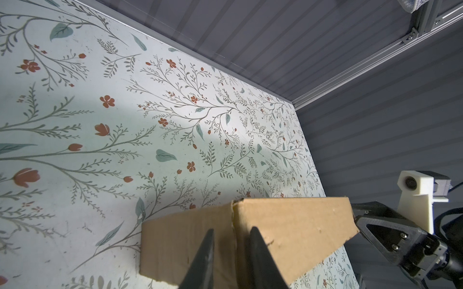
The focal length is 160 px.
the cardboard near 306,227 left-right offset relative to the gripper: Right 2.7 in
sensor-to-cardboard near 306,227 distance: 5.7 in
